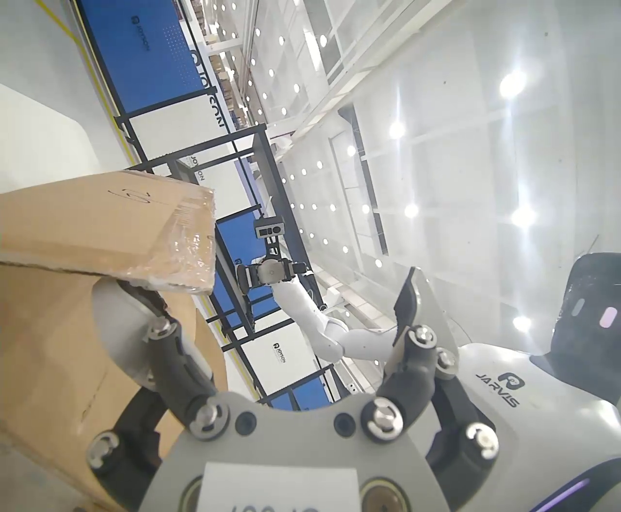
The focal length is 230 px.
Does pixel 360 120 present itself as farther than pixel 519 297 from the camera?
Yes

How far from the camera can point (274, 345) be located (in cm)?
356.8

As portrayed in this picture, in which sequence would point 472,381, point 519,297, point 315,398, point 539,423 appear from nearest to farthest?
1. point 539,423
2. point 472,381
3. point 315,398
4. point 519,297

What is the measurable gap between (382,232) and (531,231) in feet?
11.11

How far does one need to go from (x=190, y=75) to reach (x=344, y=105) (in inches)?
198.94

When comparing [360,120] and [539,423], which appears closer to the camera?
[539,423]

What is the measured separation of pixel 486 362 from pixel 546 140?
205.25 inches

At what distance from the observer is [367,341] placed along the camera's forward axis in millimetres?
657

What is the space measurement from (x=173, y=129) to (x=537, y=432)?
3404 mm

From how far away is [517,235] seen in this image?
13.231ft

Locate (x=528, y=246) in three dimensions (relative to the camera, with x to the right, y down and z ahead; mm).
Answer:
(4132, -254, 3913)

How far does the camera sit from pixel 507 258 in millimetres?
4272

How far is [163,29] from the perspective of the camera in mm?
2302

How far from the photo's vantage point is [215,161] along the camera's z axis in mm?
1137

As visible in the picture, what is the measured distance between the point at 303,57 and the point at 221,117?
476.3cm

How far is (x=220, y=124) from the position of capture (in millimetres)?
2734

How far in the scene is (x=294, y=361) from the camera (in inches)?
146.45

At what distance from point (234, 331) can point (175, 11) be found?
3.92m

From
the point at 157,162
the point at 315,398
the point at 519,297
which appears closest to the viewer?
the point at 157,162

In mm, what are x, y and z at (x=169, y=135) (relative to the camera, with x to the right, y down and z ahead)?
(-1474, -1452, 2619)

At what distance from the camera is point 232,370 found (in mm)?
3111

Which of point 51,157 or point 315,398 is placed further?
point 315,398

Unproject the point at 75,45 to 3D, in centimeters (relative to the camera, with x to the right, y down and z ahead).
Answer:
(-218.1, -212.4, 197.8)
